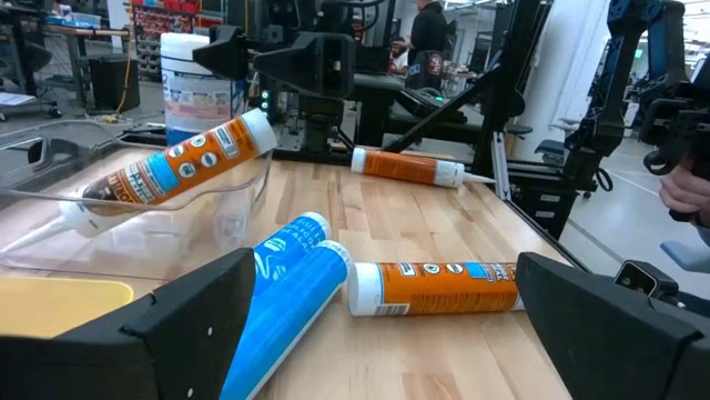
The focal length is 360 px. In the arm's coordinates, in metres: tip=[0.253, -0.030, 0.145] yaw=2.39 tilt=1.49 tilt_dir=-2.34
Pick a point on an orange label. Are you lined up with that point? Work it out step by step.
Orange label: pixel (427, 288)
Going straight down, the gripper lands: below the image
Error right in the image ≈ 0.070 m
Error up in the image ≈ 0.170 m
Image right, in the arm's axes = (cos(yaw), sin(yaw)) = (cos(2.39), sin(2.39)) = (-0.731, 0.683)
Image up, in the arm's axes = (-sin(yaw), cos(yaw)) = (-0.683, -0.731)
Move = error right × image right + error up × image up = 0.070 × (-0.731, 0.683) + 0.170 × (-0.683, -0.731) = (-0.167, -0.076) m
Target = tip + move = (0.253, -0.030) + (-0.167, -0.076) = (0.086, -0.106) m
Distance to move = √((-0.167)² + (-0.076)²) = 0.183 m
Lined up (within 0.02 m)? 0.183 ≥ 0.02, so no
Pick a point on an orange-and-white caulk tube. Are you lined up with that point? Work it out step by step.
Orange-and-white caulk tube: pixel (166, 173)
Going straight down, the gripper lands: below the image
Error right in the image ≈ -0.184 m
Error up in the image ≈ 0.229 m
Image right, in the arm's axes = (cos(yaw), sin(yaw)) = (cos(2.39), sin(2.39)) = (-0.731, 0.683)
Image up, in the arm's axes = (-sin(yaw), cos(yaw)) = (-0.683, -0.731)
Move = error right × image right + error up × image up = -0.184 × (-0.731, 0.683) + 0.229 × (-0.683, -0.731) = (-0.022, -0.293) m
Target = tip + move = (0.253, -0.030) + (-0.022, -0.293) = (0.231, -0.323) m
Distance to move = √((-0.022)² + (-0.293)²) = 0.294 m
Lined up (within 0.02 m)? 0.294 ≥ 0.02, so no
